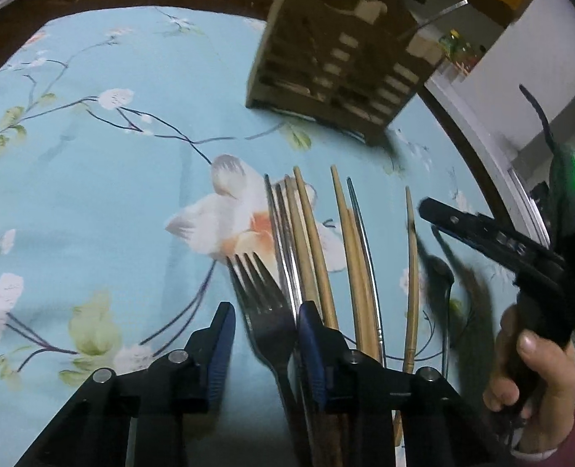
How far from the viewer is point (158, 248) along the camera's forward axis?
123 millimetres

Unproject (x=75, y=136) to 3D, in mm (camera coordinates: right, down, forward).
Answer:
(-146, -71, 128)

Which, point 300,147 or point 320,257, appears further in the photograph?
point 300,147

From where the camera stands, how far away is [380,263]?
18.2 centimetres

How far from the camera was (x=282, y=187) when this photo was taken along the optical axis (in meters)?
0.18

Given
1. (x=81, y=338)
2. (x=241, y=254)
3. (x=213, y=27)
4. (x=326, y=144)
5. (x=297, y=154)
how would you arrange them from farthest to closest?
(x=213, y=27) > (x=326, y=144) > (x=297, y=154) > (x=241, y=254) > (x=81, y=338)

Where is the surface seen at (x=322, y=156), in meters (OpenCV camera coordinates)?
(0.030, -0.065, 0.212)

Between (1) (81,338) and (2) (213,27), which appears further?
(2) (213,27)

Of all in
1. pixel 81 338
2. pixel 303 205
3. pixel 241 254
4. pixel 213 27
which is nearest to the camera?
pixel 81 338

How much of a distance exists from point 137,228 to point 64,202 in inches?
2.05

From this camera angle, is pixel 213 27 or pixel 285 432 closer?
pixel 285 432

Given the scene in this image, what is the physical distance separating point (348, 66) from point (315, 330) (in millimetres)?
199

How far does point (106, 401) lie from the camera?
1.93 inches

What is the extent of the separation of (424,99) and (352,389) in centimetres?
67.5

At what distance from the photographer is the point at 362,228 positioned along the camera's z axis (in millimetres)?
191

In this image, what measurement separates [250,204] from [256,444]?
137 mm

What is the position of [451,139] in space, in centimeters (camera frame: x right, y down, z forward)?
(37.2, -21.2, 47.3)

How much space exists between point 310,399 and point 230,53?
0.34 metres

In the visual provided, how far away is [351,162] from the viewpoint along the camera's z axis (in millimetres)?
226

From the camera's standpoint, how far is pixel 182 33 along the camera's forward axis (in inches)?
9.77

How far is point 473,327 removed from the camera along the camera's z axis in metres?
0.20

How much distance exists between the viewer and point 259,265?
0.468 feet
